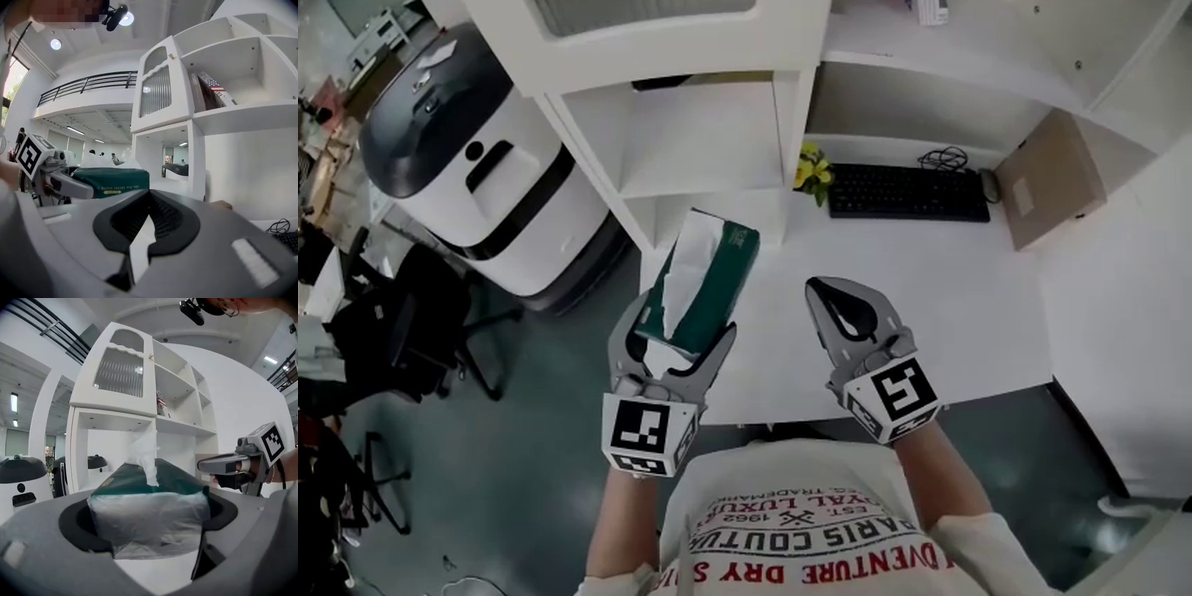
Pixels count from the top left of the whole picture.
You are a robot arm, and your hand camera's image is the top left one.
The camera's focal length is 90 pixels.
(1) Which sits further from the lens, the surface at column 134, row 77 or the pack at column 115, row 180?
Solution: The surface at column 134, row 77 is further.
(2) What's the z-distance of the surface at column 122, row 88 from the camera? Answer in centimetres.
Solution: Roughly 188.7 centimetres from the viewpoint.
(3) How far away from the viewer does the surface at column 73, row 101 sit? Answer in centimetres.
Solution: 194.3 centimetres, roughly.
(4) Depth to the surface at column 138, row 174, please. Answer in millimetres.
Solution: The depth is 177 millimetres.
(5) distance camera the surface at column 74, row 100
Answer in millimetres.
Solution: 1944 millimetres or so.
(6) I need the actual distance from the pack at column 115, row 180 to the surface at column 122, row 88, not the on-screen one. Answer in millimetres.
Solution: I'd say 2413 millimetres.
